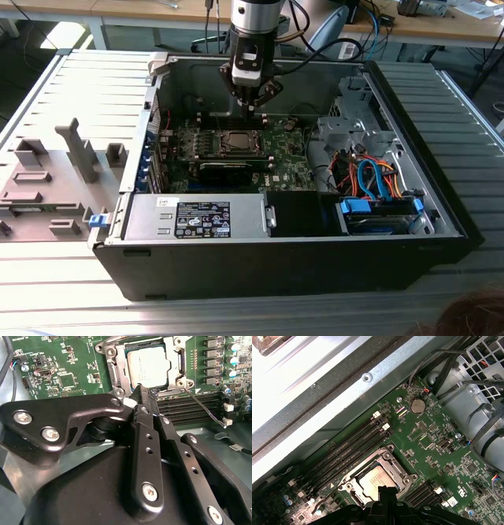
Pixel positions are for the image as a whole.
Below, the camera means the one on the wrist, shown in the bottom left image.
Does the cpu @ (148, 365) stretch wider than 2.1 centimeters?
yep
